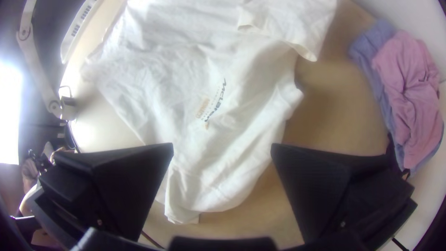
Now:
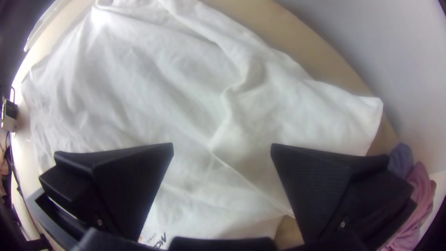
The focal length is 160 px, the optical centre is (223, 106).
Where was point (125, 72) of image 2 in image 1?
[179, 19]
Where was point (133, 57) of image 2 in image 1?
[180, 11]
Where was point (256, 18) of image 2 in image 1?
out of view
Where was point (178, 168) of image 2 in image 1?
[225, 47]
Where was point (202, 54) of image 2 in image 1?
out of view
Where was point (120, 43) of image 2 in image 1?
[167, 9]
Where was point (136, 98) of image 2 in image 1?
[191, 26]
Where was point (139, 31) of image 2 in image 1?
out of view
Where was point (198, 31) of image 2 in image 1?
out of view
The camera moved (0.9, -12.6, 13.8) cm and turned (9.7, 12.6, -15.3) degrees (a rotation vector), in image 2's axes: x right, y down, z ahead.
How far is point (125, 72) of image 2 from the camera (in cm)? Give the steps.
Same point in image 1: (179, 19)
Lens distortion: too large to triangulate
Depth ≈ 17.7 cm
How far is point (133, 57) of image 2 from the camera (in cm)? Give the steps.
Same point in image 1: (180, 11)
Lens distortion: too large to triangulate
Depth ≈ 18.5 cm
